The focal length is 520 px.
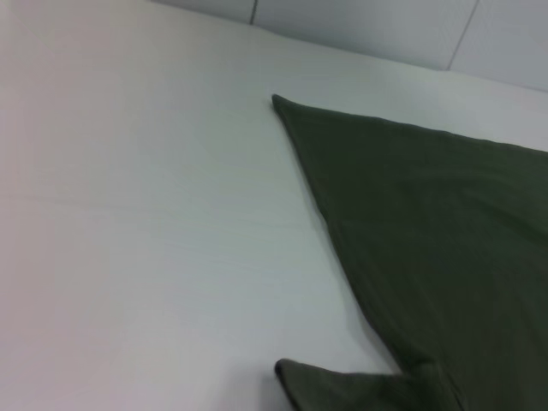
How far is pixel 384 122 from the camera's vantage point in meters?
0.65

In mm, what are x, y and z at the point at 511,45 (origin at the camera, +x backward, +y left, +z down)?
(-1006, -465, -312)

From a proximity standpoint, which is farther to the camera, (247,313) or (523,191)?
(523,191)

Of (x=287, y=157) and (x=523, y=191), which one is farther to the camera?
(x=523, y=191)

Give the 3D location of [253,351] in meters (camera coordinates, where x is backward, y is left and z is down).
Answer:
(-0.288, 0.008, 0.079)

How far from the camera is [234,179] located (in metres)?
0.44

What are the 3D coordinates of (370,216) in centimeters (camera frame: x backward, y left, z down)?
(-44.9, -8.8, 0.6)

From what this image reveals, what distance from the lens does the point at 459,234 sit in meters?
0.46

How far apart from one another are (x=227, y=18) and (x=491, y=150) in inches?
18.65

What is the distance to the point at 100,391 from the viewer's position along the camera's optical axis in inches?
9.59

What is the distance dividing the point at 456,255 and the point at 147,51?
1.456 ft

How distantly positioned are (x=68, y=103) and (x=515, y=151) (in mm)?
555

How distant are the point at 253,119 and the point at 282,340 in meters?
0.31

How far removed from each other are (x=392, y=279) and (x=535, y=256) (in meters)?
0.17

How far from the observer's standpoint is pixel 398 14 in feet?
3.03

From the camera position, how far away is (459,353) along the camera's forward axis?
328 mm

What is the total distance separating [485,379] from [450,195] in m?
0.25

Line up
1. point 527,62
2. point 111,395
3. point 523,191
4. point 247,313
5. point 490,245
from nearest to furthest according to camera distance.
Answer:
point 111,395, point 247,313, point 490,245, point 523,191, point 527,62

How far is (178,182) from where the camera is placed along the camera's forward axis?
0.41 m

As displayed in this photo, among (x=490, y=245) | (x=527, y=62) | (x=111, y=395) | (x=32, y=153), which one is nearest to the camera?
(x=111, y=395)

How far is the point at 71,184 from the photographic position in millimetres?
376

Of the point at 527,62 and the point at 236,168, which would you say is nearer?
the point at 236,168

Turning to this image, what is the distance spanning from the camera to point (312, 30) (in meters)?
0.91
